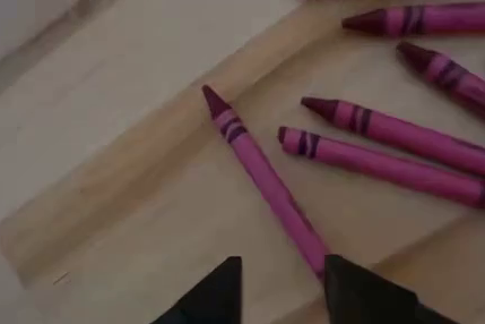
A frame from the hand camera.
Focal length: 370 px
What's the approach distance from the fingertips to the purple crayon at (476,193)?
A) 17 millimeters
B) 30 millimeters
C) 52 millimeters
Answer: A) 17 millimeters
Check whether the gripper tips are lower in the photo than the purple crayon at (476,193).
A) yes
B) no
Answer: A) yes
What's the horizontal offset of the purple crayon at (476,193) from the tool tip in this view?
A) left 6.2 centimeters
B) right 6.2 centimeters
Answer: B) right 6.2 centimeters
